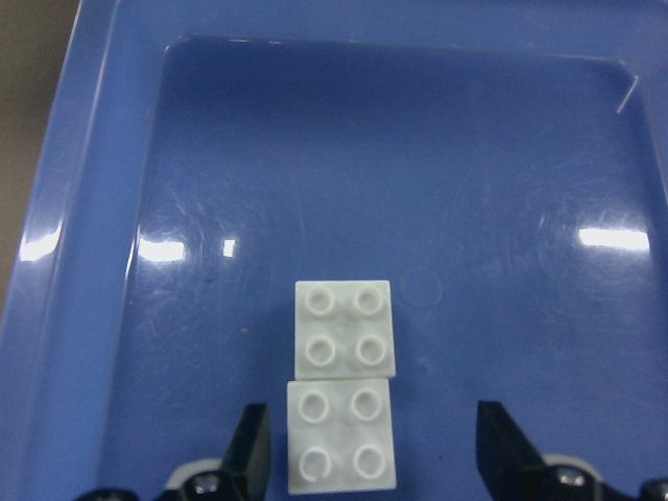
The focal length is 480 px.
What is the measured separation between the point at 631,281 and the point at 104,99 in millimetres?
211

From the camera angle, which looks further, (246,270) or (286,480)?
(246,270)

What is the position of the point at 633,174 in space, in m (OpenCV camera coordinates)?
(0.125, -0.031, 0.205)

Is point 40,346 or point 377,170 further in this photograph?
point 377,170

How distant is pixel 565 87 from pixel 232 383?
0.191m

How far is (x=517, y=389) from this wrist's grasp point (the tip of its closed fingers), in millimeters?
54

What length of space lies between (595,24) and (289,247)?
170mm

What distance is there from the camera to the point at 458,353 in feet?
0.573

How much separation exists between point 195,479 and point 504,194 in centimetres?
15.4

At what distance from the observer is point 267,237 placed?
18.5 centimetres

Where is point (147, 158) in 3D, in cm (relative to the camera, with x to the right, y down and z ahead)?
(-7.7, -3.6, 19.4)

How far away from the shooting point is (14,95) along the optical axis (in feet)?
0.660

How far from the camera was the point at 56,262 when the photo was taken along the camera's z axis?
150mm

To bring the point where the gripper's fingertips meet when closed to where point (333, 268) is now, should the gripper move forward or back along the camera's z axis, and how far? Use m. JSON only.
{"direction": "forward", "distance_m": 0.023}

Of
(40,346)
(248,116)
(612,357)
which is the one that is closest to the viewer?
(40,346)

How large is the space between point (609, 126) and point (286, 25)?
0.150m

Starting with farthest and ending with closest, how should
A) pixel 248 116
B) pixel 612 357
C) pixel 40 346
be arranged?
1. pixel 248 116
2. pixel 612 357
3. pixel 40 346

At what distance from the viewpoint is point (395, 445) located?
16.3cm

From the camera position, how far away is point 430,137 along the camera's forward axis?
0.673 feet

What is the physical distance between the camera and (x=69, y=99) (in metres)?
0.167

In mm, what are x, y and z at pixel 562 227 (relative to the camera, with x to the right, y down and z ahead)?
(89, -8, 194)

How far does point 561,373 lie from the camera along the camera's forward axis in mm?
174

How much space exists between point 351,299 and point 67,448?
0.100m

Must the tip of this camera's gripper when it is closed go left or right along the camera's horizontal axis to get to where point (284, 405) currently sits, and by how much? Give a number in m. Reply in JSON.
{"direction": "left", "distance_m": 0.030}

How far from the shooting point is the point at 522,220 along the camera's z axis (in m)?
0.194

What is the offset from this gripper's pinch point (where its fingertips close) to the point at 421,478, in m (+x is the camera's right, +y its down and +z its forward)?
(0.016, 0.017, 0.000)

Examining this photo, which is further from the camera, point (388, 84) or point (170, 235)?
point (388, 84)
